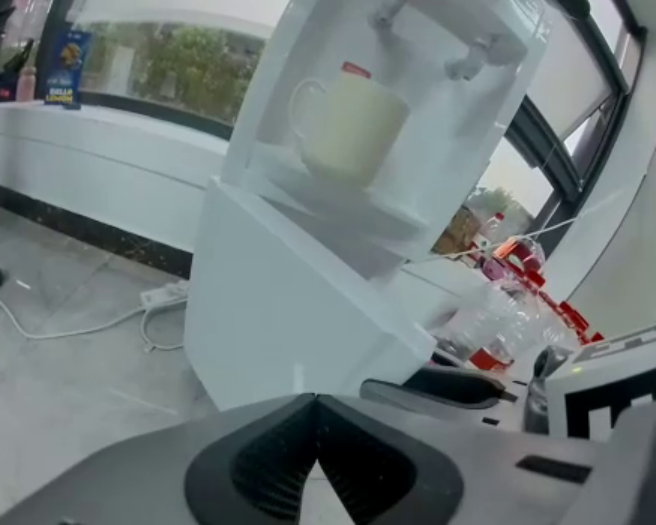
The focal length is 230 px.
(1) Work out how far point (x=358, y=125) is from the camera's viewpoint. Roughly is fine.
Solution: 18 cm
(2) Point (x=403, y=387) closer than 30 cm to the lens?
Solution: Yes
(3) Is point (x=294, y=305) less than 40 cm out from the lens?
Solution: Yes
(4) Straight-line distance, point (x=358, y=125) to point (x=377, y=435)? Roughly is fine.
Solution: 22 cm
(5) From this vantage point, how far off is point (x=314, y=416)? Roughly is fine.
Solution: 9 cm
